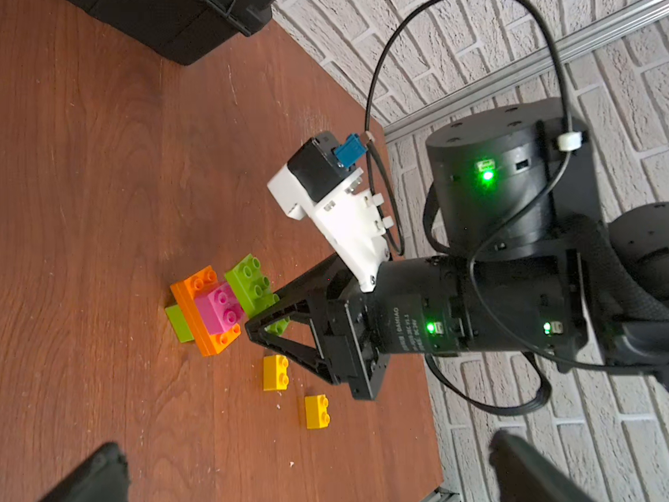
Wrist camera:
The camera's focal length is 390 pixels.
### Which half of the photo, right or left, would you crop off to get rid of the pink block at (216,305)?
left

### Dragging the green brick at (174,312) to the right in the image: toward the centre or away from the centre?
toward the centre

